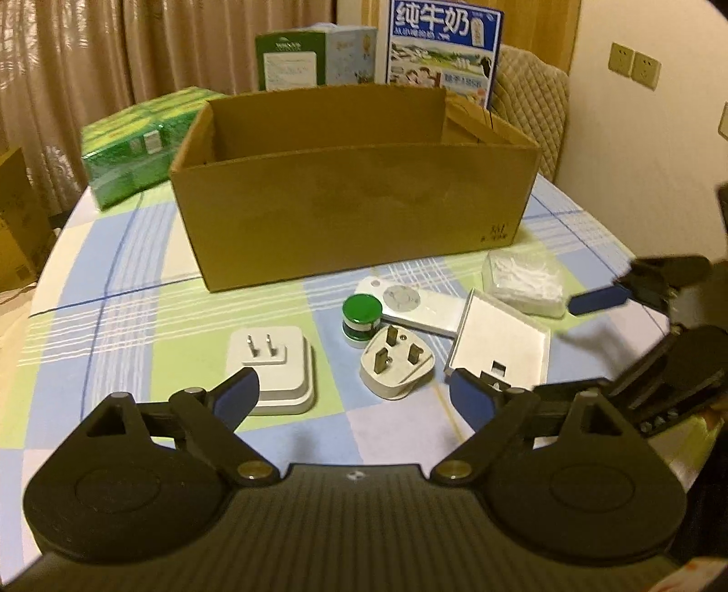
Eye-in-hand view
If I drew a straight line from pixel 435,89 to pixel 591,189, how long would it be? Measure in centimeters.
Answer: 75 centimeters.
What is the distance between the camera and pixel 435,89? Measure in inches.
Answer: 16 inches.
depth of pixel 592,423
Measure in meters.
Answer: 0.07 meters.
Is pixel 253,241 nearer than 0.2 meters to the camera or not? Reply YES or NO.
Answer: NO.
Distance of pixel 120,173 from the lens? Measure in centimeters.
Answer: 39 centimeters.
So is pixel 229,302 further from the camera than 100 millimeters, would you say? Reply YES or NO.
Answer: YES.
